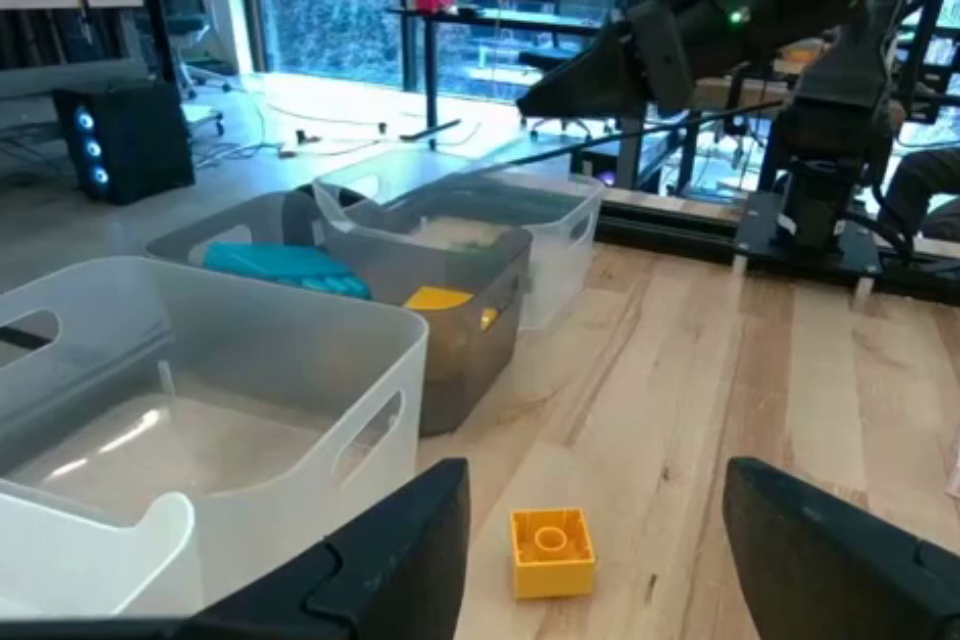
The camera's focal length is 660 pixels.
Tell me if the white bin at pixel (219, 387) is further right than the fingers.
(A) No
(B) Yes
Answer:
A
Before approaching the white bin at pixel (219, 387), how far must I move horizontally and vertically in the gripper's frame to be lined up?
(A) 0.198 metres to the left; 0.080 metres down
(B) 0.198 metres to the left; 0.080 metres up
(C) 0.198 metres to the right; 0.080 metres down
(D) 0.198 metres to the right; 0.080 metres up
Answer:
A
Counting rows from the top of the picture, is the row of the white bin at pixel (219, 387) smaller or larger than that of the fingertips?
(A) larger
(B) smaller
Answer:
B
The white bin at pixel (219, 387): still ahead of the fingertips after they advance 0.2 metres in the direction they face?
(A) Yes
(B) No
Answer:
A
